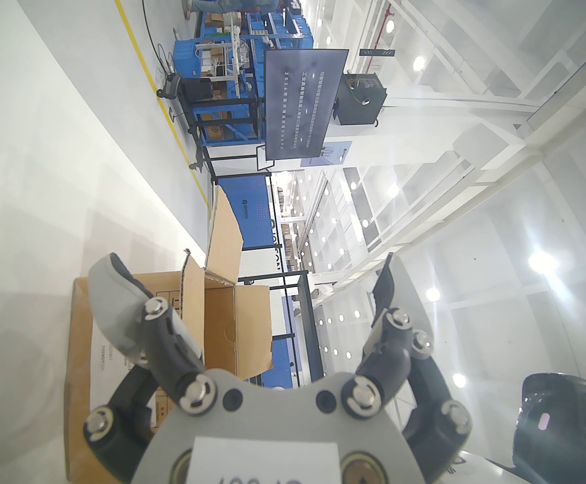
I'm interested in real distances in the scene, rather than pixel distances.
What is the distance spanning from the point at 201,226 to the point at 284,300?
1.668 meters

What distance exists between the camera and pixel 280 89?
7.478 ft

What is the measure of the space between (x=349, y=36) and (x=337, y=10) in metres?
0.476

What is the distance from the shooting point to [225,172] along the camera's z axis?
3.765 m

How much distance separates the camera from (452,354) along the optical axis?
4132 millimetres

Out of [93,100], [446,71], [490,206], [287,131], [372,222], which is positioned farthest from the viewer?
[372,222]

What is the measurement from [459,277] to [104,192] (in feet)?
18.057

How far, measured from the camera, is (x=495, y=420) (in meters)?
3.836

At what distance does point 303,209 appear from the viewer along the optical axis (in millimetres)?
5995

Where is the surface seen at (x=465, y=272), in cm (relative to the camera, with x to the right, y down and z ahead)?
(367.9, 51.6, 418.6)

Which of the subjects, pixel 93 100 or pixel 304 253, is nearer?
pixel 93 100

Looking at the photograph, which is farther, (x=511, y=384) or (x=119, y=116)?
(x=511, y=384)

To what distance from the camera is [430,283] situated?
4620mm

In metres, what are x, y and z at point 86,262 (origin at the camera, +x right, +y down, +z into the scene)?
(-0.240, 0.021, 0.260)

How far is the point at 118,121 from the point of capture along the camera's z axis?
138.0 centimetres

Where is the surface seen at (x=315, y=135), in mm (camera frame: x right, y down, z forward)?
(472, -1460, 2886)

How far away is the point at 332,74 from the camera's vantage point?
220.3cm

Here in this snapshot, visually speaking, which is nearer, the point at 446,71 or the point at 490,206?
the point at 446,71

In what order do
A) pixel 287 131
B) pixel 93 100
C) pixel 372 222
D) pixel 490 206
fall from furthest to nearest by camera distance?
pixel 372 222 → pixel 490 206 → pixel 287 131 → pixel 93 100

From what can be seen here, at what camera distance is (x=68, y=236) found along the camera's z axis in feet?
0.784

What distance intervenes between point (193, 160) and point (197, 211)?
67.5 cm

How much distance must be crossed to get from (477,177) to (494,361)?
3535 mm

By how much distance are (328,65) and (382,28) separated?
8.490 ft
